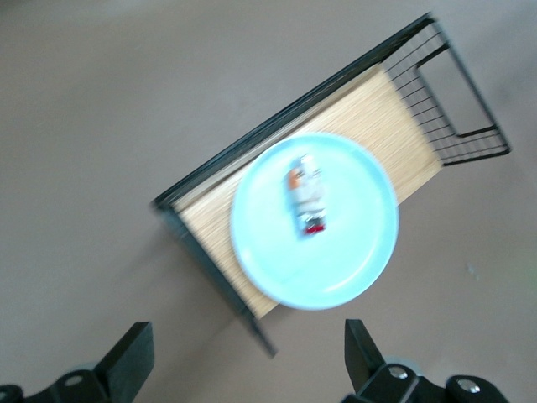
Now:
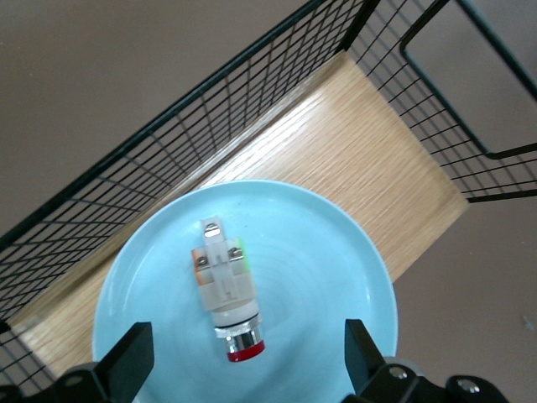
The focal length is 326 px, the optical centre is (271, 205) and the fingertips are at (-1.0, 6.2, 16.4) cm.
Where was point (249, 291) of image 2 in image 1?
[322, 194]
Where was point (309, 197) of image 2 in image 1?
[354, 149]
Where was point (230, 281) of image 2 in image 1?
[313, 187]
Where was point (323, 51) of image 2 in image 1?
[370, 63]
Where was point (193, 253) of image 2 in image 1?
[291, 171]
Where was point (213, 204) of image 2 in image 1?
[300, 146]
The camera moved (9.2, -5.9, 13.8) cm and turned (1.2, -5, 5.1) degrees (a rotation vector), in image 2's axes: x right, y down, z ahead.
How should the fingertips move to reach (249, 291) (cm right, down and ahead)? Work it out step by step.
Same point in image 1: (322, 194)
Lens distortion: small
With the camera's turn undone = (322, 194) rotated by (-1.2, 5, -5.1) degrees = (351, 195)
Shift in x = 351 - 249 = 102 px
Pixels from centre = 351 - 271 = 80 px
Depth = (focal length × move right - pixels from centre × move ahead) / shift = (326 × 9.2 - 80 × 13.8) / 102 = (2999.2 - 1104) / 102 = 1895.2 / 102 = 18.6 cm
Right of the camera = (x - centre x) × depth / focal length = (249 - 271) × 18.6 / 326 = -1.3 cm
Down from the camera = (y - centre y) × depth / focal length = (291 - 205) × 18.6 / 326 = 4.9 cm
Offset = (right, down, depth) - fingertips = (-1.3, 4.9, 18.6) - (-1.0, 6.2, 16.4) = (-0.3, -1.3, 2.2) cm
If I closed now, would that point be between the fingertips? no
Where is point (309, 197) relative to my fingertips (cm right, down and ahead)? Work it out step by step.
Same point in image 1: (354, 149)
Lens distortion: small
With the camera's turn undone = (354, 149) rotated by (-1.2, 5, -5.1) degrees = (379, 146)
Shift in x = 379 - 309 = 70 px
Pixels from centre = 379 - 271 = 108 px
Depth = (focal length × move right - pixels from centre × move ahead) / shift = (326 × 9.2 - 108 × 13.8) / 70 = (2999.2 - 1490.4) / 70 = 1508.8 / 70 = 21.6 cm
Right of the camera = (x - centre x) × depth / focal length = (309 - 271) × 21.6 / 326 = 2.5 cm
Down from the camera = (y - centre y) × depth / focal length = (197 - 205) × 21.6 / 326 = -0.5 cm
Offset = (right, down, depth) - fingertips = (2.5, -0.5, 21.6) - (-1.0, 6.2, 16.4) = (3.5, -6.7, 5.2) cm
If I closed now, would that point be between the fingertips? no
